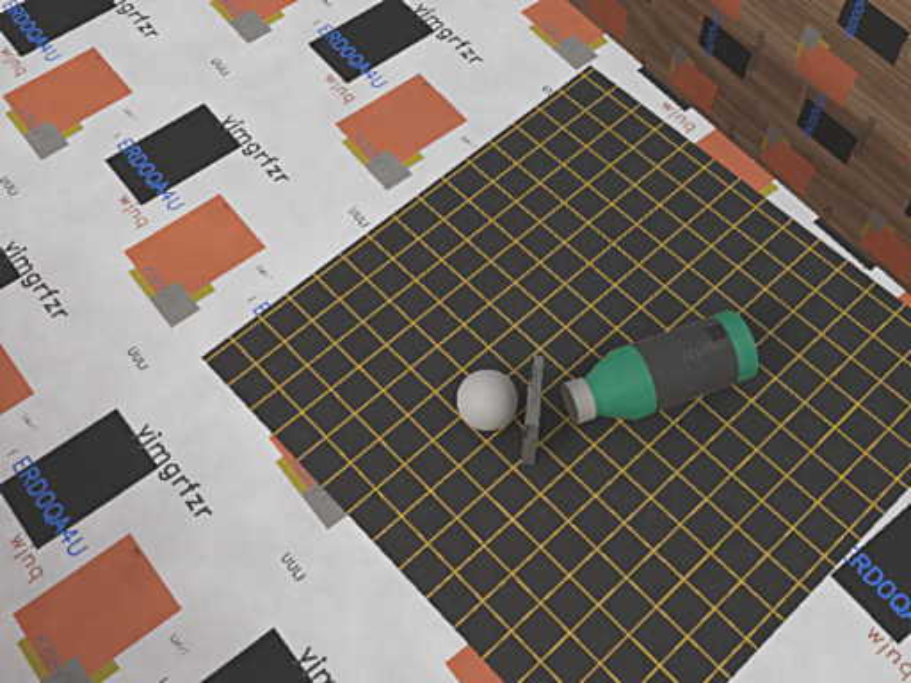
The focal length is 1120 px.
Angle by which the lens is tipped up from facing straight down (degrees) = 29
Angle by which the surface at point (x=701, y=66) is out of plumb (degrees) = 0
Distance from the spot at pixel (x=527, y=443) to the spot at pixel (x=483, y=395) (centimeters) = 4.5
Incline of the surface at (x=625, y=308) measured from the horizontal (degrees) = 0
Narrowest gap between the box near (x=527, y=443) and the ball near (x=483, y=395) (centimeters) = 0.6
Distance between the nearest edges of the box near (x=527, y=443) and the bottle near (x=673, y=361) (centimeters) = 1.5
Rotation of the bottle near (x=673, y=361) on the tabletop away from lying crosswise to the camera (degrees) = 21
